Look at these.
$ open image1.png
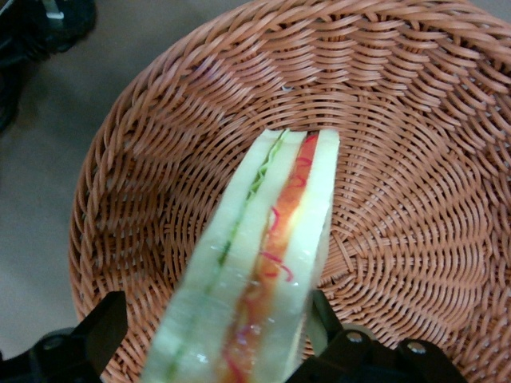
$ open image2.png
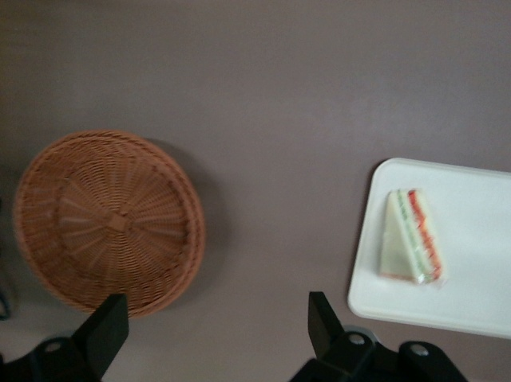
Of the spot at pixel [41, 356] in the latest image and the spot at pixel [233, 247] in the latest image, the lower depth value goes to the spot at pixel [41, 356] in the latest image.
